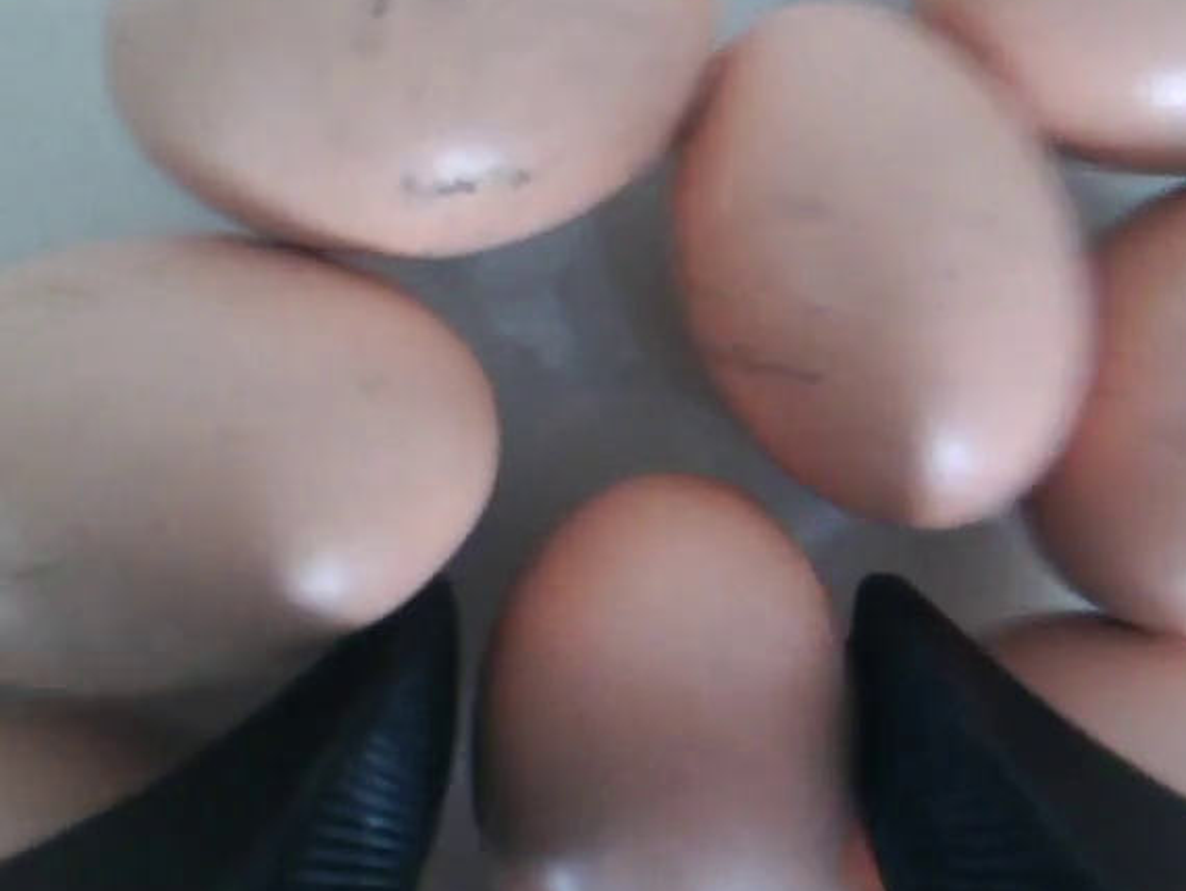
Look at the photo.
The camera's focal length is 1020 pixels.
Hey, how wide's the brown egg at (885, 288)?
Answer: 1.9 inches
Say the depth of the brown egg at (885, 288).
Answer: 3.6 inches
